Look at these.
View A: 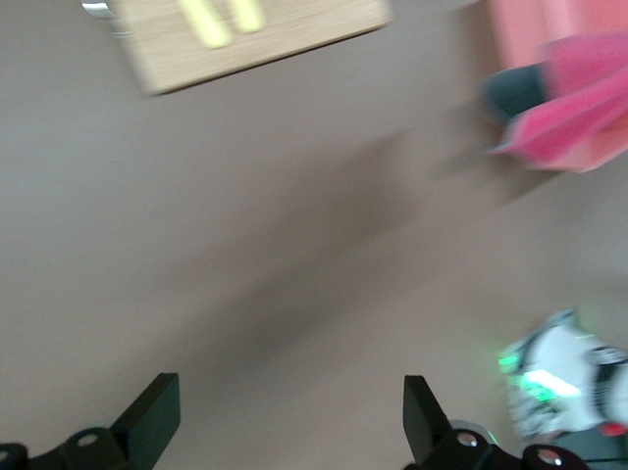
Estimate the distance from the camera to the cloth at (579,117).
34.7 centimetres
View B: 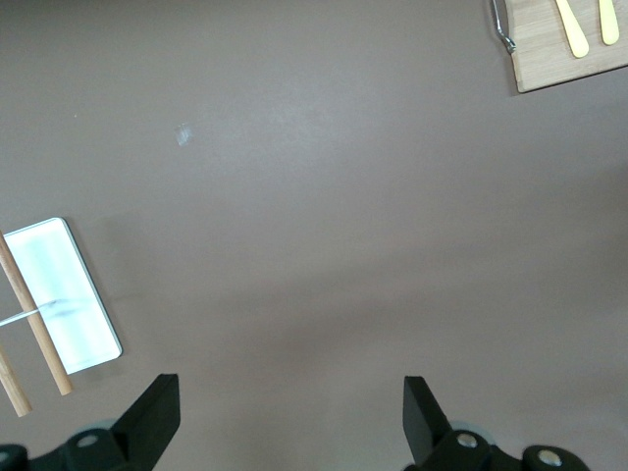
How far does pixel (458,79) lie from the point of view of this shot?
57.5 centimetres
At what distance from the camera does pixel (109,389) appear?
62.6 centimetres
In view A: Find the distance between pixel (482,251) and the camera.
67.9 centimetres
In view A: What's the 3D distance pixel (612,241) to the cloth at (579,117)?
64.4 centimetres
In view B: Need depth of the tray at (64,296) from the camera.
59.7 centimetres
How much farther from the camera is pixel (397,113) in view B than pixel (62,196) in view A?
16.0 centimetres
